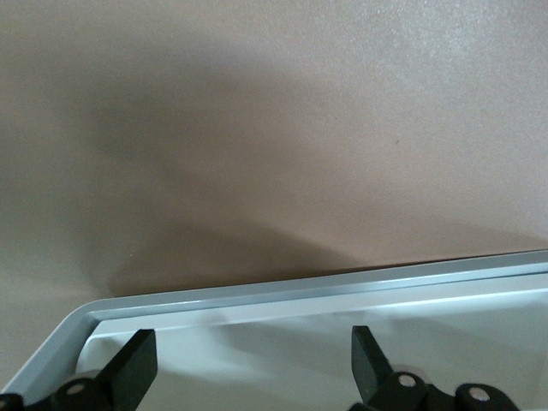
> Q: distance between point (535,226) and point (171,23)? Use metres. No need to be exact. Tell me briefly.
That's roughly 0.20 m.
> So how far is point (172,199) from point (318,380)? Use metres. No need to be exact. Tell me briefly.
Close to 0.13 m.
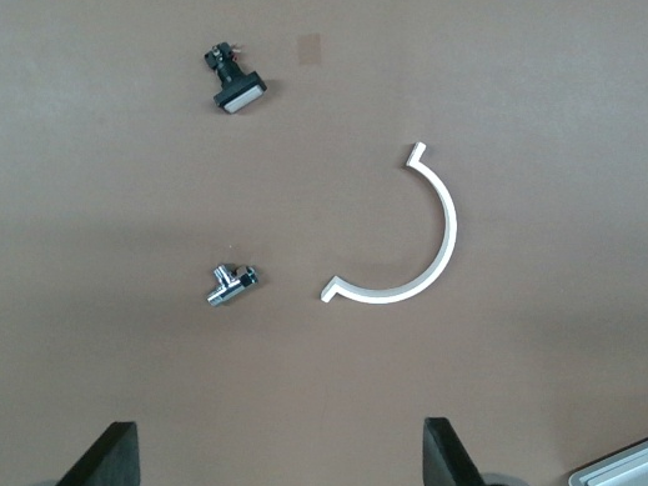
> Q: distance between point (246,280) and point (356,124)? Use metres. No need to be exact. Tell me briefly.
That's roughly 0.20 m.
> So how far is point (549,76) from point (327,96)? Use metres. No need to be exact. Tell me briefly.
Close to 0.23 m.
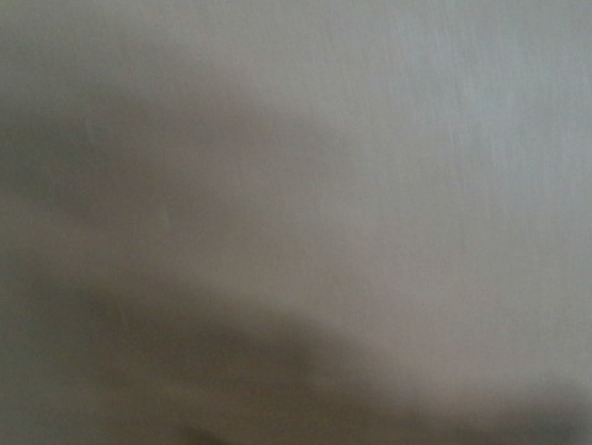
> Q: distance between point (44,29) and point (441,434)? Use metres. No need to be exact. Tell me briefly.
That's roughly 0.18 m.
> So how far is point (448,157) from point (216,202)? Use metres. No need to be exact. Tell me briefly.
Close to 0.07 m.
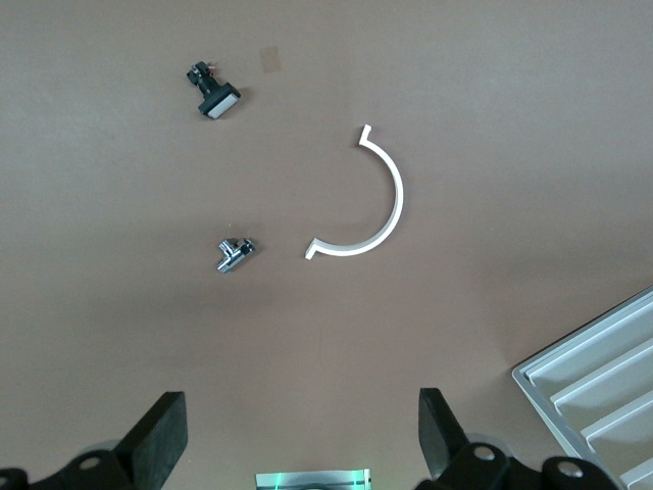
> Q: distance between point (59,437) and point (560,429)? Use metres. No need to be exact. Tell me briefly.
That's roughly 0.75 m.
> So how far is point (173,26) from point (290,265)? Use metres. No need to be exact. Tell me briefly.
Close to 0.34 m.
